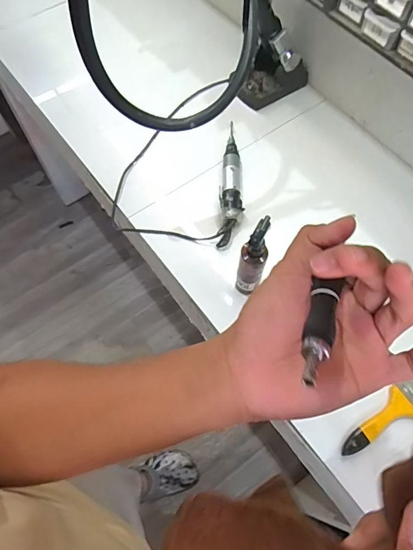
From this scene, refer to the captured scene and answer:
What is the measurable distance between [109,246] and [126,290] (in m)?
0.18

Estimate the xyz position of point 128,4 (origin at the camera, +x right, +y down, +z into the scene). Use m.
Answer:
(-0.189, -0.656, 1.002)

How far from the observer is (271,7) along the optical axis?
0.67 metres

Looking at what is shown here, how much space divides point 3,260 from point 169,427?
1.45m

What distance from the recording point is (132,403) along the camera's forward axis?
0.28 m

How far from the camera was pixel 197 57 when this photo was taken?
116.7cm

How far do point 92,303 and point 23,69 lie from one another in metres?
0.77

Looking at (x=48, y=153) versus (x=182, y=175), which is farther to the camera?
(x=48, y=153)

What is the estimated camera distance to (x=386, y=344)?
0.26m

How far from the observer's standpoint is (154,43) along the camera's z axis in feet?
3.58

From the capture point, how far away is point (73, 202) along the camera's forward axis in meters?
1.57

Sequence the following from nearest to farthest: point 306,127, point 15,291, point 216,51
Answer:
point 306,127 → point 216,51 → point 15,291

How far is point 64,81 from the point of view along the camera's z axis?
4.509 ft

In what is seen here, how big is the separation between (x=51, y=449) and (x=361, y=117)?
0.75 metres

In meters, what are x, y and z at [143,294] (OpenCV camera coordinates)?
(-0.229, 0.070, 1.489)

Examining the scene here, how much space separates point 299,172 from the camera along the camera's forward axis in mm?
766

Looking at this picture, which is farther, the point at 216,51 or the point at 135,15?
the point at 216,51

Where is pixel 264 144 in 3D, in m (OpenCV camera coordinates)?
(0.111, -0.248, 0.784)

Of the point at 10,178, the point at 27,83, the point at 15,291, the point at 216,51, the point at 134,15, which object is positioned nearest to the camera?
the point at 134,15

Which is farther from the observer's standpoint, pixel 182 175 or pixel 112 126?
pixel 112 126

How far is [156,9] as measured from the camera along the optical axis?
3.373 feet

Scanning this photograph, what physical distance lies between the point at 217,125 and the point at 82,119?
0.76 m

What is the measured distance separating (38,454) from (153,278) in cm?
119.8
